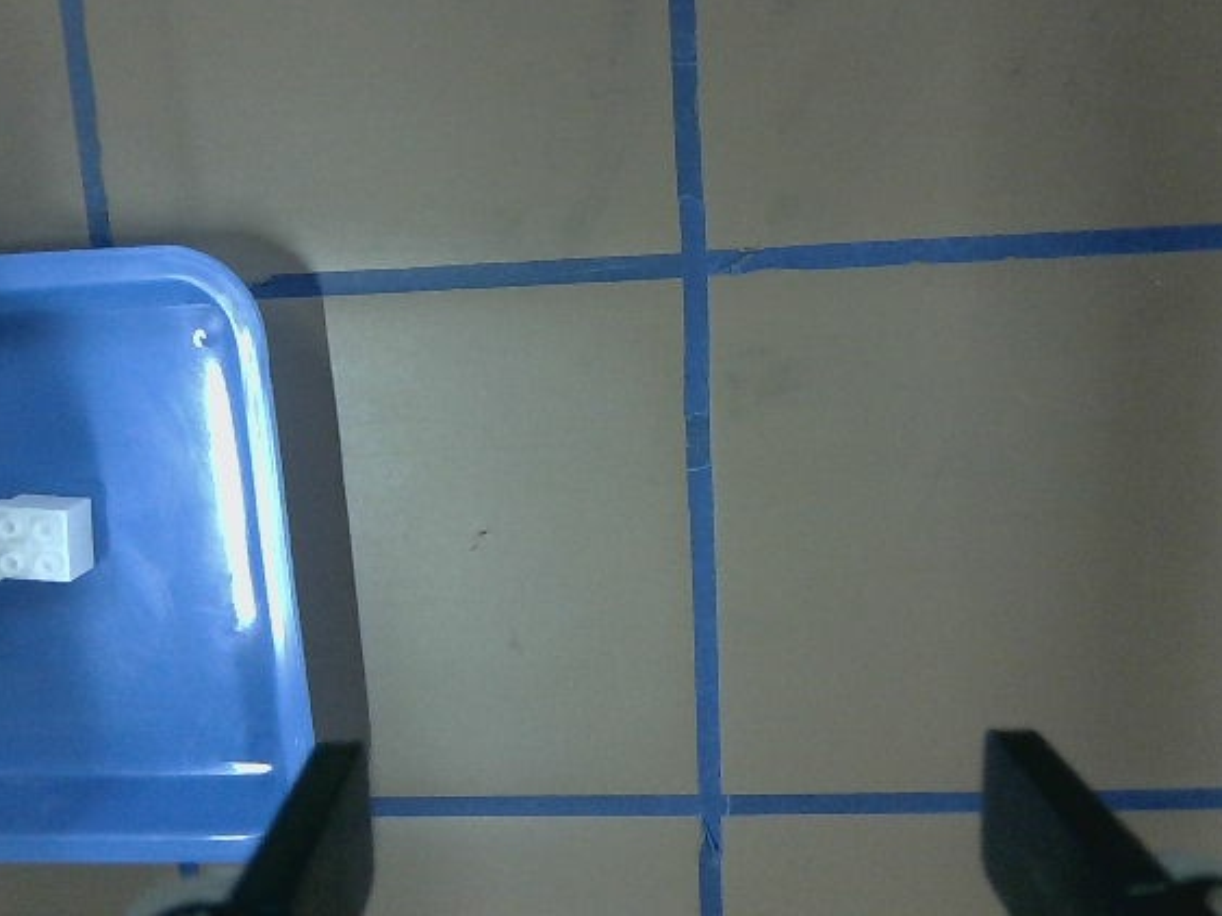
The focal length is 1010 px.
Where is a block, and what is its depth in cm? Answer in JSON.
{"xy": [42, 530], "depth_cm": 42.5}
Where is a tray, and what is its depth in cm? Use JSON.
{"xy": [116, 715], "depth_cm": 46.5}
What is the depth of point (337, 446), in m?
0.43
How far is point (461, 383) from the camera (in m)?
0.42
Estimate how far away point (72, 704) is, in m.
0.47
